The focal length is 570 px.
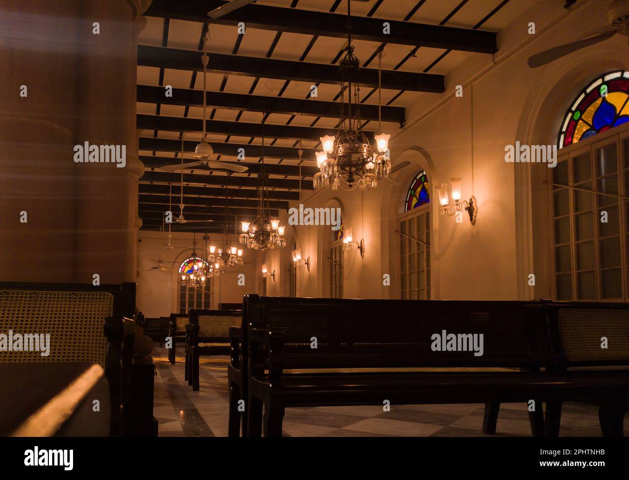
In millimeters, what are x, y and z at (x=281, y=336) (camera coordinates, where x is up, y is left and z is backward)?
(-373, 127, -2221)

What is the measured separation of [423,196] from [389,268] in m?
1.56

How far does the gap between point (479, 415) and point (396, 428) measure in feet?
2.93

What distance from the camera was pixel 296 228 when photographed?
17625 millimetres

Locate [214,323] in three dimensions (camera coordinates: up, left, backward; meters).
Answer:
(-0.94, 1.13, -6.44)

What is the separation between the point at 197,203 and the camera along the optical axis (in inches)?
744

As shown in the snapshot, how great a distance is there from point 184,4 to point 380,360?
5508 millimetres

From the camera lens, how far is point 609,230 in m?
5.97

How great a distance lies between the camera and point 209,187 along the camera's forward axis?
55.9ft

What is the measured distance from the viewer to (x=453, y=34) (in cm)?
763

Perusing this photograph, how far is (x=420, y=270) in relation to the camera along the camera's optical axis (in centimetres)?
1017

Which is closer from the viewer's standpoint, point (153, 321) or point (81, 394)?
point (81, 394)

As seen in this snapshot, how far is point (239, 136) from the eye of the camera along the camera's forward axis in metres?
12.2

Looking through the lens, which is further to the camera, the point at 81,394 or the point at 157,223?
the point at 157,223

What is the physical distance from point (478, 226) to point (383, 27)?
297cm

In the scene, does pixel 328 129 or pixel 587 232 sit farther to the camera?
pixel 328 129

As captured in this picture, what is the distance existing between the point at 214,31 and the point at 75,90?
464 cm

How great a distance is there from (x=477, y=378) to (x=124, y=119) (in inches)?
105

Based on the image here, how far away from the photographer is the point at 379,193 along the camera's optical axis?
1148 centimetres

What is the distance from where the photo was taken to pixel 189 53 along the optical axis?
8211mm

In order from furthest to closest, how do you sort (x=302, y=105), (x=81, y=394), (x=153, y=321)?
(x=153, y=321)
(x=302, y=105)
(x=81, y=394)

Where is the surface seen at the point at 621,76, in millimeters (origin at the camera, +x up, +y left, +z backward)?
(1690, -3177, -5922)

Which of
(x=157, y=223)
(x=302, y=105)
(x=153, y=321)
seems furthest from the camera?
(x=157, y=223)
